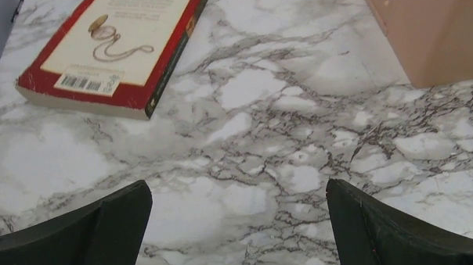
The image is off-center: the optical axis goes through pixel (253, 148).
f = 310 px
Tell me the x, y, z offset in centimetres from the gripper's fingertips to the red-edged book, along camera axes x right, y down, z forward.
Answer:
(-12.9, -10.0, 13.7)
